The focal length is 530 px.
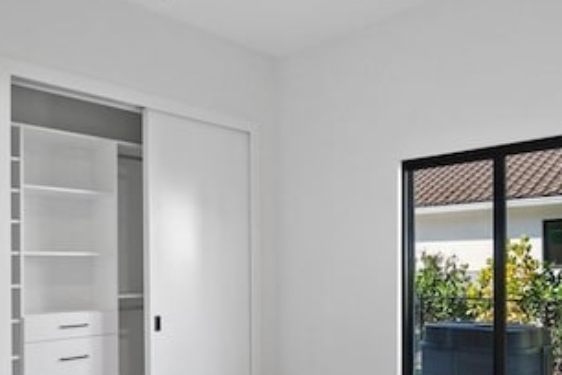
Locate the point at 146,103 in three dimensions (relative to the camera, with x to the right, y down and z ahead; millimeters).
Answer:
(-863, -512, 3464)

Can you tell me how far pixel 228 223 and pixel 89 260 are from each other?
1.02 metres

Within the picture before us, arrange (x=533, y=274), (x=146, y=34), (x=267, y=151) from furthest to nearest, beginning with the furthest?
(x=267, y=151) → (x=146, y=34) → (x=533, y=274)

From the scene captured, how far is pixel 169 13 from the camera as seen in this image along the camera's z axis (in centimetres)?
363

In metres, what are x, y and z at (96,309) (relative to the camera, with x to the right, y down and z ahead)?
(-1.26, 0.84, 3.50)

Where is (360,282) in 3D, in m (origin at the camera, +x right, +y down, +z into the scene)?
(0.55, 0.66, 3.58)

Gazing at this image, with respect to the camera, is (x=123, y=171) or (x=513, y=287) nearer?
(x=513, y=287)

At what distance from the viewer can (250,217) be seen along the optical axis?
13.2 ft

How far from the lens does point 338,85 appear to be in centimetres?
392

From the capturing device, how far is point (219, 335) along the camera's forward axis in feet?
12.1

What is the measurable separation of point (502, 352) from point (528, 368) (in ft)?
0.56

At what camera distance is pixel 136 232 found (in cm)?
400

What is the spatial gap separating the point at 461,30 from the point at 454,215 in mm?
1093

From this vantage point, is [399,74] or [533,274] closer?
[533,274]

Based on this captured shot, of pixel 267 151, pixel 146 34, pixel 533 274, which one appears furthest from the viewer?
pixel 267 151

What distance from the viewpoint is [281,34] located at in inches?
155

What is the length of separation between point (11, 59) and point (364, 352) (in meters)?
2.75

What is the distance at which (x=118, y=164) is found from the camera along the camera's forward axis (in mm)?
3898

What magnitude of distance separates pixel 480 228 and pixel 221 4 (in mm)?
2131

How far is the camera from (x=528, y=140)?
2.92m

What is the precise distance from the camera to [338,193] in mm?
3805

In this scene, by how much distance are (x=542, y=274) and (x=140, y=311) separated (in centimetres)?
272
